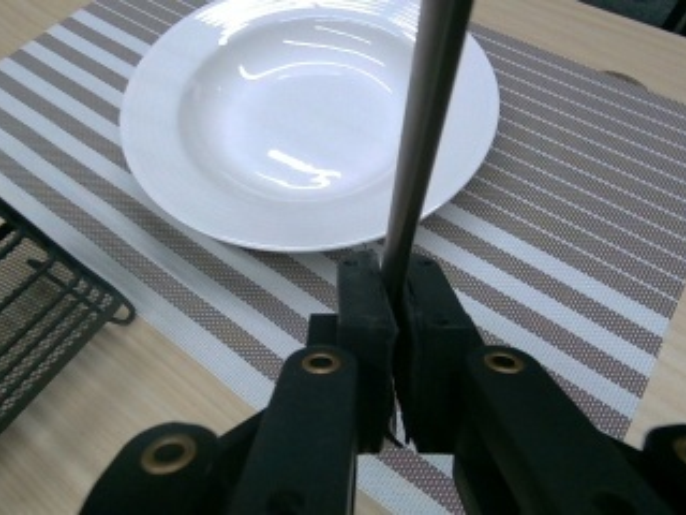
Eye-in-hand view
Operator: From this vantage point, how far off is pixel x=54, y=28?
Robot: 352 millimeters
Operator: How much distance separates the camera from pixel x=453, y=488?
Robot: 195 millimeters
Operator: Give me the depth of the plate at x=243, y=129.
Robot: 285 millimeters
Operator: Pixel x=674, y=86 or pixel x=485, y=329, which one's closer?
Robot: pixel x=485, y=329
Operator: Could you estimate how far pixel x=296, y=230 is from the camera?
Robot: 222 millimeters
